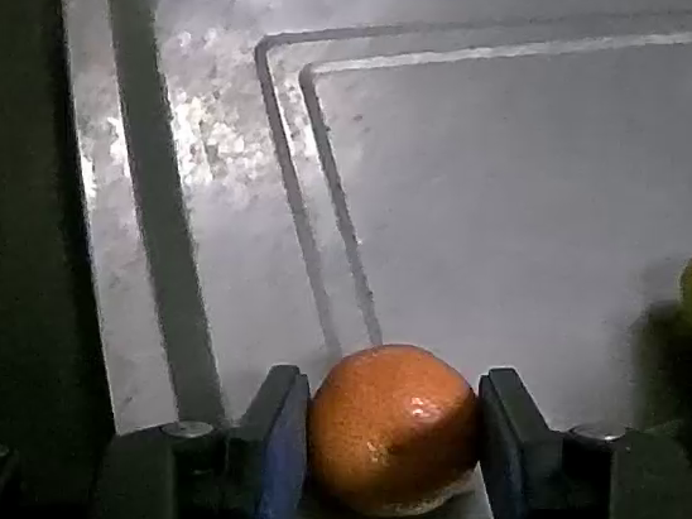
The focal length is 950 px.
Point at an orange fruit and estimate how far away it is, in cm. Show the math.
Position in the image: (393, 428)
Opposite edges: (392, 345), (392, 515)
Span in pixels = 515 - 345 = 170 px
True span ≈ 2.8 cm
Distance from the camera = focal length * true span / span in pixels = 950 * 2.8 / 170 = 15.6 cm
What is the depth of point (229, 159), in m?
0.200
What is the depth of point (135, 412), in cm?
15.1
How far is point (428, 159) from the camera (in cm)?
21.1
